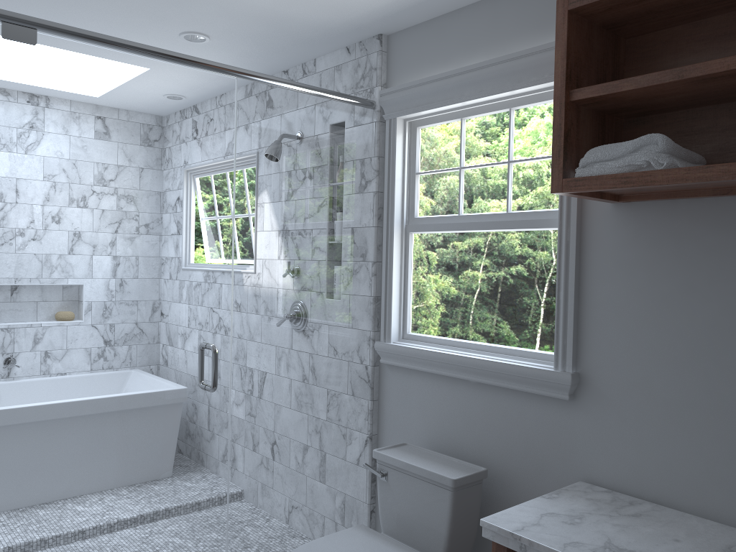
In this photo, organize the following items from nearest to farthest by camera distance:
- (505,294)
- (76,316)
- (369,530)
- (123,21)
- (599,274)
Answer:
(599,274)
(369,530)
(123,21)
(76,316)
(505,294)

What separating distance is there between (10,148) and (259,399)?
349 centimetres

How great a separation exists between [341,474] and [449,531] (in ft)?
10.3

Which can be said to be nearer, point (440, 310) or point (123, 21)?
point (123, 21)

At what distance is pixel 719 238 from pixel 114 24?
2623 millimetres

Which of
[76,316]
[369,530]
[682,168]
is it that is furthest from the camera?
[76,316]

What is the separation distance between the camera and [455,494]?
2.29 m

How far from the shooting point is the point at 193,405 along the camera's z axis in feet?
18.9

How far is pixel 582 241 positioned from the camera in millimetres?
2194

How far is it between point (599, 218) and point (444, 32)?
1.09m

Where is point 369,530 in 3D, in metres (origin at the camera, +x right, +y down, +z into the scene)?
(0.00, 0.98, 2.46)

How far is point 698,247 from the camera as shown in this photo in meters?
1.90

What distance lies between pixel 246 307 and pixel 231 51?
301 cm

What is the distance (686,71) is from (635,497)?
4.28 feet

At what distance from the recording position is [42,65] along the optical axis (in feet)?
21.3

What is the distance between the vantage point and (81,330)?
5.80 m

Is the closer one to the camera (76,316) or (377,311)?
(377,311)

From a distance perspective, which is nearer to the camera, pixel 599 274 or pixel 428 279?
pixel 599 274

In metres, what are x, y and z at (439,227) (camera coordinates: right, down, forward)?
(0.31, -0.21, 2.75)

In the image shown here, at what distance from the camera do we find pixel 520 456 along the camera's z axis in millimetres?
2385

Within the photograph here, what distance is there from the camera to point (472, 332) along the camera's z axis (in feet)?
47.5

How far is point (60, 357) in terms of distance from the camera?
561cm

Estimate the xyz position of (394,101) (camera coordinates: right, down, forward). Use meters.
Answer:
(0.12, -0.78, 2.85)
